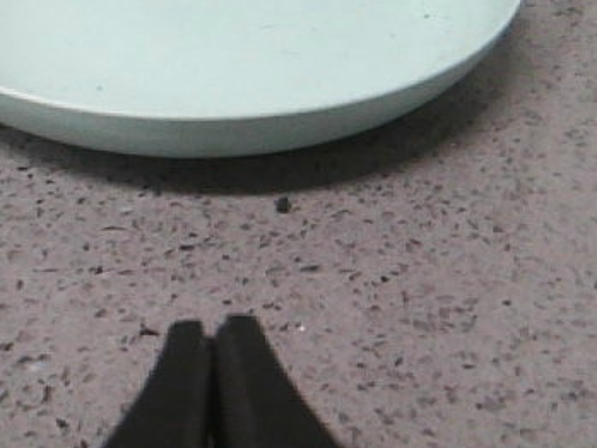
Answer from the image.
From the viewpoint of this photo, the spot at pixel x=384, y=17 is 269 millimetres away.
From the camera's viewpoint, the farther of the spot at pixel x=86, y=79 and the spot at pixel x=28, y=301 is the spot at pixel x=86, y=79.
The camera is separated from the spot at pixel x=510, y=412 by 166 millimetres.
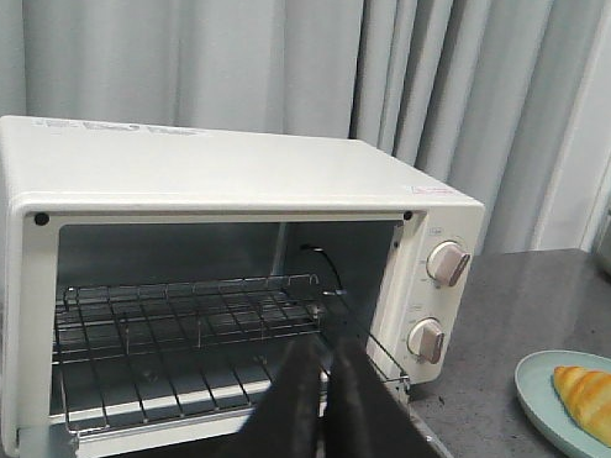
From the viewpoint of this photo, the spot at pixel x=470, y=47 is 803 millimetres away.
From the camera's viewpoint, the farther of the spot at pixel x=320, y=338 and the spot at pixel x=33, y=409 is the spot at pixel x=320, y=338.
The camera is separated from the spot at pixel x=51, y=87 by 629 millimetres.
